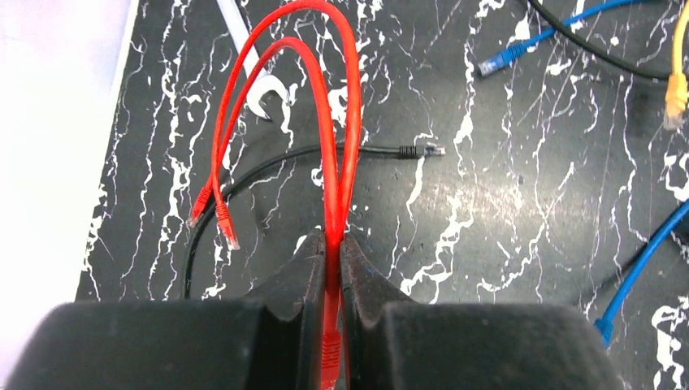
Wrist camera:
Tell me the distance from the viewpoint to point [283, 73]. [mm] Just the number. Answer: 368
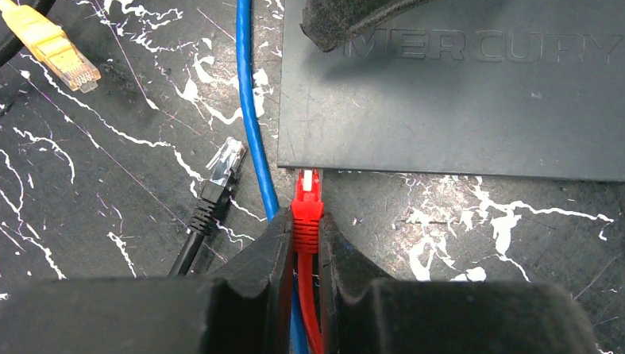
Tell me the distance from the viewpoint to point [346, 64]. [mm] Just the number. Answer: 145
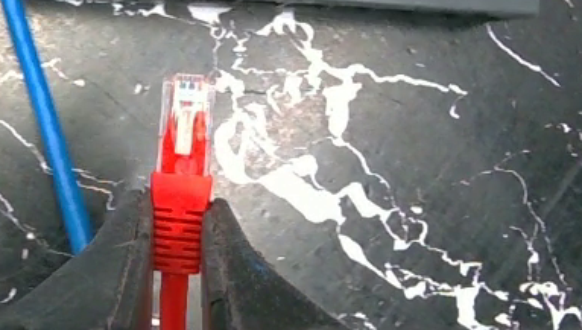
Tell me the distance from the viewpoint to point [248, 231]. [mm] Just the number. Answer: 212
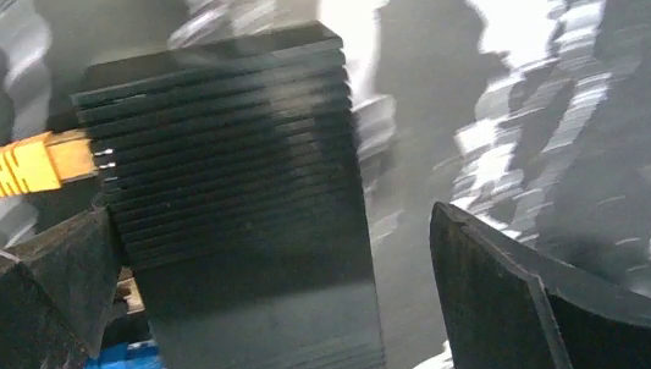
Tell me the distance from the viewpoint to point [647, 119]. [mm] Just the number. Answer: 194
